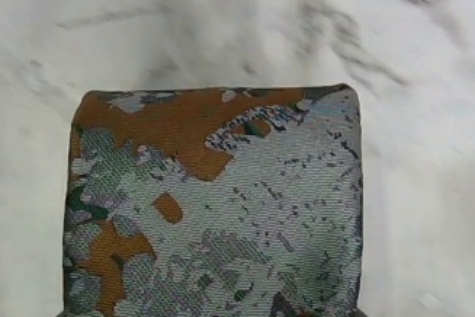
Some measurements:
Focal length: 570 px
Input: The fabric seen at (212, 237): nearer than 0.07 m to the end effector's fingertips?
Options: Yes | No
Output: Yes
